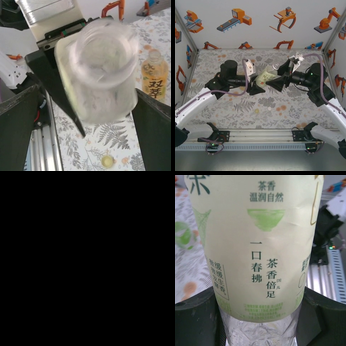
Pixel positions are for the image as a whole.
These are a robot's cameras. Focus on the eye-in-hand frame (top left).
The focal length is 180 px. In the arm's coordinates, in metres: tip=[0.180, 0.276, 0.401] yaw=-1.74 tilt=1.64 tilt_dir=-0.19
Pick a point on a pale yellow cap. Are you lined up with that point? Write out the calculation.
Pale yellow cap: at (107, 160)
Going straight down, the gripper lands at: (83, 91)
Offset right in the image ≈ -0.036 m (measured in the arm's xy plane; from this camera angle, the point appears right of the landing spot)
Offset up in the image ≈ 0.062 m (measured in the arm's xy plane; from this camera angle, the point appears below the landing spot)
Image right, in the arm's axes = (cos(yaw), sin(yaw)) = (cos(-1.74), sin(-1.74)) = (-0.168, -0.986)
Image up, in the arm's axes = (-sin(yaw), cos(yaw)) = (0.986, -0.168)
Move = offset right * image right + offset up * image up = -0.036 * (-0.168, -0.986) + 0.062 * (0.986, -0.168) = (0.067, 0.025) m
Goal = tip + move = (0.180, 0.276) + (0.067, 0.025) = (0.247, 0.301) m
Length of the move = sqrt(0.067^2 + 0.025^2) = 0.072 m
Lined up (within 0.02 m)? 0.072 >= 0.02, so no
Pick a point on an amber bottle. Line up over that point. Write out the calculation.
Amber bottle: at (153, 79)
Going straight down, the gripper lands at: (83, 91)
Offset right in the image ≈ 0.108 m
Offset up in the image ≈ 0.181 m
Image right, in the arm's axes = (cos(yaw), sin(yaw)) = (cos(-1.74), sin(-1.74)) = (-0.168, -0.986)
Image up, in the arm's axes = (-sin(yaw), cos(yaw)) = (0.986, -0.168)
Move = offset right * image right + offset up * image up = 0.108 * (-0.168, -0.986) + 0.181 * (0.986, -0.168) = (0.160, -0.137) m
Goal = tip + move = (0.180, 0.276) + (0.160, -0.137) = (0.340, 0.139) m
Length of the move = sqrt(0.160^2 + (-0.137)^2) = 0.211 m
Lined up already (within 0.02 m)? 0.211 >= 0.02, so no
